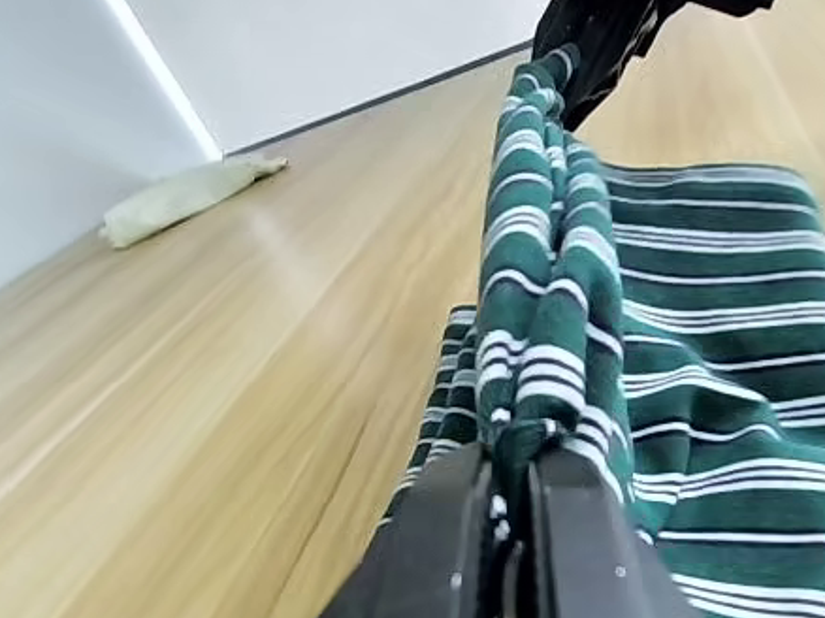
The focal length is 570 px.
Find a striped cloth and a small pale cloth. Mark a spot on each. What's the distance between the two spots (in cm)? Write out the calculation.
Striped cloth: at (795, 558), depth ≈ 11.0 cm
Small pale cloth: at (187, 193), depth ≈ 65.5 cm
Offset across the image ≈ 48.8 cm
Depth offset = 65.5 - 11.0 = 54.5 cm
Total distance = √(offset across the image² + depth offset²) = √(48.8² + 54.5²) = 73.2 cm
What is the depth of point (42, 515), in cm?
26.6
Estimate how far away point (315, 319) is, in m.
0.330
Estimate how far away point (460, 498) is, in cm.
7.7
